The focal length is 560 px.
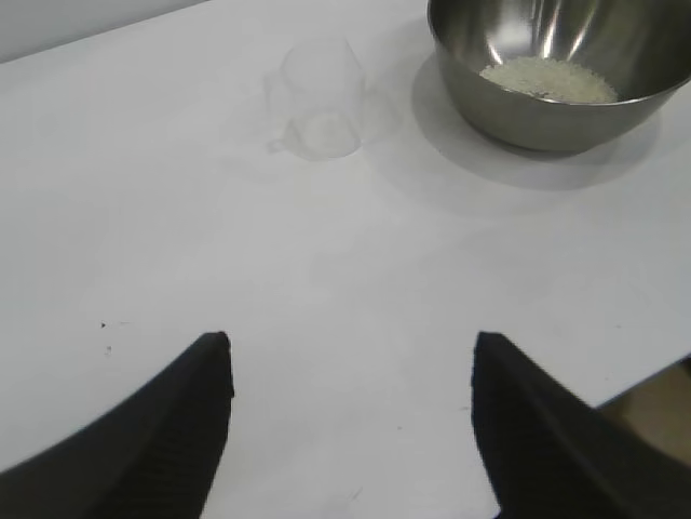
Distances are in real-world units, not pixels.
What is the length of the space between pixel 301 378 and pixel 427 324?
90 mm

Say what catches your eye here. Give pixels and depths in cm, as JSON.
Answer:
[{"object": "rice", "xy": [549, 79], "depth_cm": 51.0}]

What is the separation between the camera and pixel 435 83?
0.518 m

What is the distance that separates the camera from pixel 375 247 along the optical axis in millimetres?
414

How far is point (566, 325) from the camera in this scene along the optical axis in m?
0.372

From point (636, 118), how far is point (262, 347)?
30.5 centimetres

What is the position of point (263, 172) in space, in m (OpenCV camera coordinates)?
(-0.073, -0.060, 0.462)

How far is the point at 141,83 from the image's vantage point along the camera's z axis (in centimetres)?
53.1

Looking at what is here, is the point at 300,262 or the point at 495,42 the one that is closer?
the point at 300,262

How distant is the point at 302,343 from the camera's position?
1.218ft

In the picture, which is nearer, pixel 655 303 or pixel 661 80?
pixel 655 303

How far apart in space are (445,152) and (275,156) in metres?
0.143

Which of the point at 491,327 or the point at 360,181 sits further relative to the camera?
the point at 360,181

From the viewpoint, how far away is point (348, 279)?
15.70 inches

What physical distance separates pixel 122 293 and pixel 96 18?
0.348 m

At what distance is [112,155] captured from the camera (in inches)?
18.83

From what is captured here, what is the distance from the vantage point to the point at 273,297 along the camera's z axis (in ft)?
1.286

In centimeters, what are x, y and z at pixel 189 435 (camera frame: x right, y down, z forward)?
(-2.8, 3.2, 9.5)
